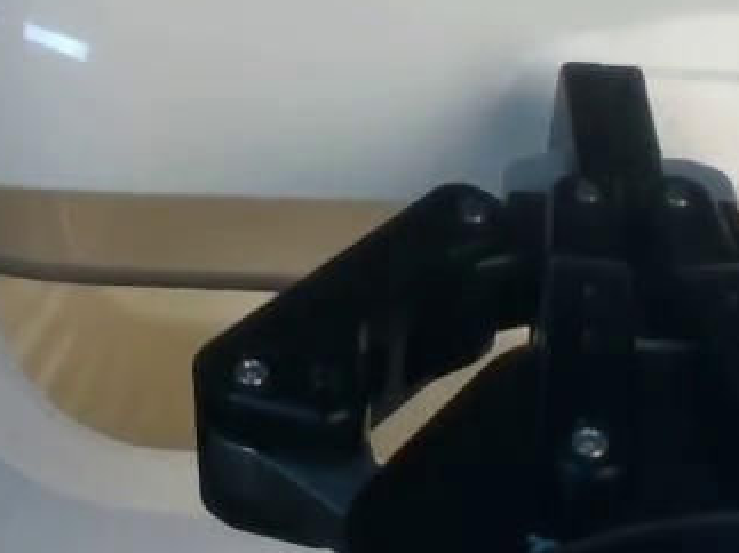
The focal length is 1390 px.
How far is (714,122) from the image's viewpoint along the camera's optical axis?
0.284m

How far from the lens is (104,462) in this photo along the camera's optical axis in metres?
0.414

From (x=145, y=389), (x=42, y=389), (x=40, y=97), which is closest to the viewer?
(x=40, y=97)

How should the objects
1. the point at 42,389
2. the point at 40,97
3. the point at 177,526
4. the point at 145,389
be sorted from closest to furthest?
1. the point at 40,97
2. the point at 42,389
3. the point at 145,389
4. the point at 177,526

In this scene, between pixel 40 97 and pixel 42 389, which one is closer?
pixel 40 97

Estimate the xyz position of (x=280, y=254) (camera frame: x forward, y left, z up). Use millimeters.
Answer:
(271, 17, 4)

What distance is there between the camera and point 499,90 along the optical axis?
0.277 m

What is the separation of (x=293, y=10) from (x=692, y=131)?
84mm

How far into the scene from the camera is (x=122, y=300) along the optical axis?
0.542m

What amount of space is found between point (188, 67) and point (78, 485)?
18.5 centimetres

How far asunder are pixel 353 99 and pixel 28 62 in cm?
6.2

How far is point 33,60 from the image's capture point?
27.0 cm

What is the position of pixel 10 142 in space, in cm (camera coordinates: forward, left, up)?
(27.4, 7.0, 2.6)

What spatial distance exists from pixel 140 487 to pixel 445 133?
185 millimetres

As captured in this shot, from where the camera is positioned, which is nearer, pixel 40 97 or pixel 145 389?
pixel 40 97

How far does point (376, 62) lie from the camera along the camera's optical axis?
0.270 metres

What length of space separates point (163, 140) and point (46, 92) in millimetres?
24

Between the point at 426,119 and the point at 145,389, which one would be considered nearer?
the point at 426,119

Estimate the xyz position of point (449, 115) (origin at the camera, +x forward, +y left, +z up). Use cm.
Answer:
(27.7, -1.6, 3.2)

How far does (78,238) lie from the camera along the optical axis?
0.272 metres

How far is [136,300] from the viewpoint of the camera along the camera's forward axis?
1.790 ft

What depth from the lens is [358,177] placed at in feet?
0.903

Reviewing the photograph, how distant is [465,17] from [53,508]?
14.62 inches
